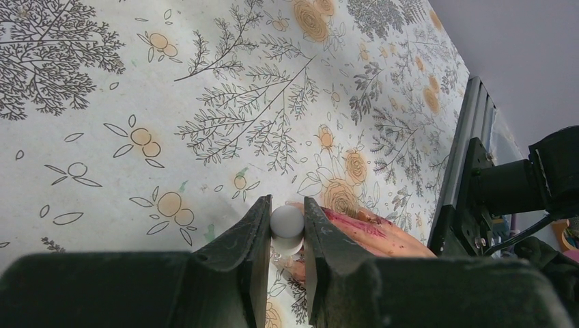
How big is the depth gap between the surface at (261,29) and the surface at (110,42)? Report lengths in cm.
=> Something like 7.6 cm.
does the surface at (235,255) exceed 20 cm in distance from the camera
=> No.
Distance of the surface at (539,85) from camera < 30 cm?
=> No.
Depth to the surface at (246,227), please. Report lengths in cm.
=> Maybe 10.0 cm.
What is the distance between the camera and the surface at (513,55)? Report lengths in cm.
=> About 54.2 cm.
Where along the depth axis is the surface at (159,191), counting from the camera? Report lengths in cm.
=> 14.5 cm.
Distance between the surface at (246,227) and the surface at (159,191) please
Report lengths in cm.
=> About 6.8 cm apart.
